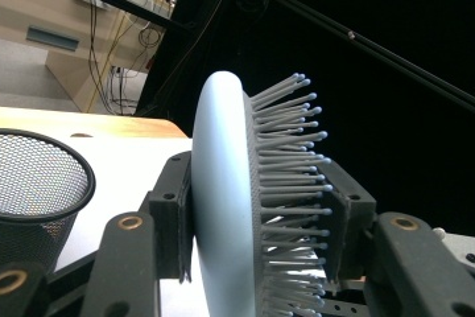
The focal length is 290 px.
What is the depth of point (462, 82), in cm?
90.2
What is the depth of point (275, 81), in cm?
134.8
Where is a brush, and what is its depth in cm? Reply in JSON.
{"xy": [259, 184], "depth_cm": 8.7}
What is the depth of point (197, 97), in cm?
154.9
